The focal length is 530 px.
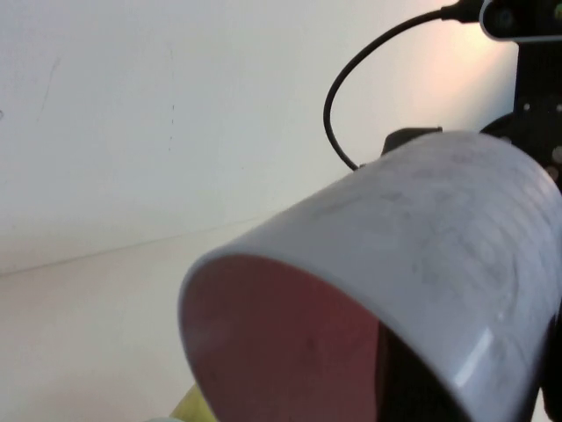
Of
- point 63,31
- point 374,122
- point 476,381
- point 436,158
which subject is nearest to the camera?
point 476,381

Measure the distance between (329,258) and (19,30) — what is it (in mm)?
484

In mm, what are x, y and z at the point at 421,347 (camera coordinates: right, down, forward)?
(23, 21, 85)

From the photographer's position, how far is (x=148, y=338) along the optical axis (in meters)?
0.63

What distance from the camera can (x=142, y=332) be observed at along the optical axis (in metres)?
0.64

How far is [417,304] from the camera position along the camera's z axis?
0.290 feet

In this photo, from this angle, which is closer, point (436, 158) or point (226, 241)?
point (436, 158)

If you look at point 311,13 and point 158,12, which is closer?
point 158,12

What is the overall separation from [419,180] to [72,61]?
495mm

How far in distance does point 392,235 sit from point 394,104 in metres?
1.03

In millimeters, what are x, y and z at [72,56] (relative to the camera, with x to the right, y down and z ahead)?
(-201, -159, 525)

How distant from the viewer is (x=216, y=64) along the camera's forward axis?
0.67 m

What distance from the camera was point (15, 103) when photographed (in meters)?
0.51

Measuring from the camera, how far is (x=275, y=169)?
2.968 ft

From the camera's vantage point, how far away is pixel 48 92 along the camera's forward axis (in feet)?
1.74

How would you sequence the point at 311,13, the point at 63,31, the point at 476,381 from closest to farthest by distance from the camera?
1. the point at 476,381
2. the point at 63,31
3. the point at 311,13

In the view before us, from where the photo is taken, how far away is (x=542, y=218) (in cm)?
12.5

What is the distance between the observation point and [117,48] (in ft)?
1.82

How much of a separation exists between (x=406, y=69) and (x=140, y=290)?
65.6cm

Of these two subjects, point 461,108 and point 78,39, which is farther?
point 461,108

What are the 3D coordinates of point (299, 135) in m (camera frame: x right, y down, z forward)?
(0.036, -0.139, 0.894)

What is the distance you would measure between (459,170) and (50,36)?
1.575 feet

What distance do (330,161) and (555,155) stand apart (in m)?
0.82
